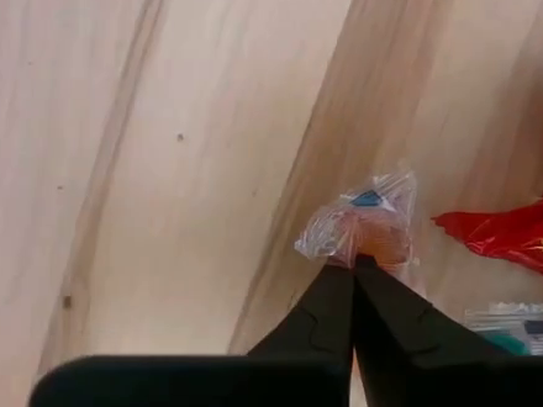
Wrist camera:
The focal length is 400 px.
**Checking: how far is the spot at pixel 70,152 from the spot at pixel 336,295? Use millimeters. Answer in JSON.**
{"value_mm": 72}

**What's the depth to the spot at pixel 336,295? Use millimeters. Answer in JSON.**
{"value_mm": 80}

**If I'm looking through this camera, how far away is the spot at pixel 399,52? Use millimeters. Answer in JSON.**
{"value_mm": 97}

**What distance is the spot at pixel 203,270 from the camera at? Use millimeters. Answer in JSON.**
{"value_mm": 108}

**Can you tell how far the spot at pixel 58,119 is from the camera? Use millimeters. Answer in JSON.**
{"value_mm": 100}

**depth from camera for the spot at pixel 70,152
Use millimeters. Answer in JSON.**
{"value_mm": 102}

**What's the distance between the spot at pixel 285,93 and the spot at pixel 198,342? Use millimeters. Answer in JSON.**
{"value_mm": 70}

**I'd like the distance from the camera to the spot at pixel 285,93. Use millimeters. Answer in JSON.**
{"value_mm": 99}

